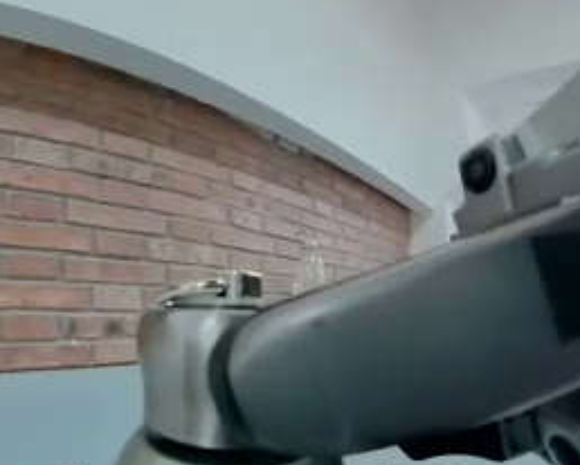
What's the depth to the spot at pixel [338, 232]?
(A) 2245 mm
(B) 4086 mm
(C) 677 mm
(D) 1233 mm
(D) 1233 mm
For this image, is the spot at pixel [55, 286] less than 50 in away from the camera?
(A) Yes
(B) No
(A) Yes
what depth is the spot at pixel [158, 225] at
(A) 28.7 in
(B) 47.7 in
(A) 28.7 in
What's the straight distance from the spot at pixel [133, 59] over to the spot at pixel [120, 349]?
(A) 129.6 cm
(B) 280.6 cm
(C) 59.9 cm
(C) 59.9 cm
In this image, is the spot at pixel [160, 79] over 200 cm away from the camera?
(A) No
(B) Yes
(A) No
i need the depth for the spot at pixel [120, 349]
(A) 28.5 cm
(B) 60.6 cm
(B) 60.6 cm
